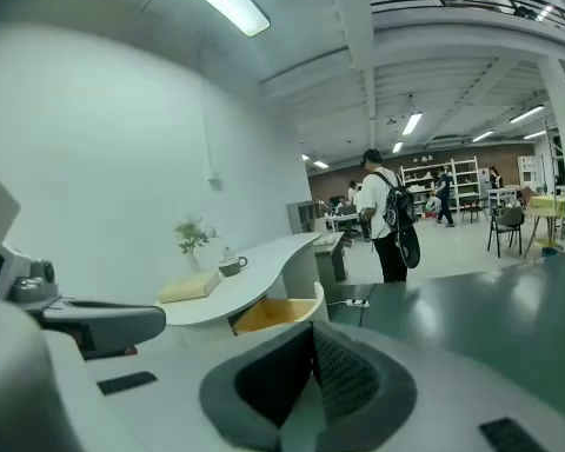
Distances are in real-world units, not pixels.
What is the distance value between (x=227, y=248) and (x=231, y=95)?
1401mm

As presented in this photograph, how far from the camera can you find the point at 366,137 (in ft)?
13.768

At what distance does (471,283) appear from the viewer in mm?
1058

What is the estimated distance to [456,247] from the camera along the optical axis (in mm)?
2227

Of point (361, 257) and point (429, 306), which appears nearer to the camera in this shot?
point (429, 306)

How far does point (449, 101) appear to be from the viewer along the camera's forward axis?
7.237 ft

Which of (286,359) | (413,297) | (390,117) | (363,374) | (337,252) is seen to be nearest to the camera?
(363,374)

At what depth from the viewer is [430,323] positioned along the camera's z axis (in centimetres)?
90.3

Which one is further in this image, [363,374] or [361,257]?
[361,257]

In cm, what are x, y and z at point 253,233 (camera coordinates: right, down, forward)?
(-24.7, 6.4, 152.6)

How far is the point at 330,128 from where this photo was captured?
3.642 m

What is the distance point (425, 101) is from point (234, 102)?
351.6 centimetres

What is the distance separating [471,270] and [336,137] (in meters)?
4.074

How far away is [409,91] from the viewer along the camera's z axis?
2.136m

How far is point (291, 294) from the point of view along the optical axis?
1.305m

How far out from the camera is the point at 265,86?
192.5cm

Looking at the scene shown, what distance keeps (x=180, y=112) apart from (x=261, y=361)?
1.405 meters

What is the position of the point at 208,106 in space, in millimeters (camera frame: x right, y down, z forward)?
(-592, -916, 1222)

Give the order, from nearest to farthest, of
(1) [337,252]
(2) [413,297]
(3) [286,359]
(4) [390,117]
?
(3) [286,359] < (2) [413,297] < (1) [337,252] < (4) [390,117]

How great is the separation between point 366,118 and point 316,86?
163.5cm

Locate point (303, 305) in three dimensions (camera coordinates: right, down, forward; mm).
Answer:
(78, 326, 682)

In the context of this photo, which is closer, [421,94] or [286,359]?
[286,359]

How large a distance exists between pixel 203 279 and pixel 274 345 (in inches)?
26.90
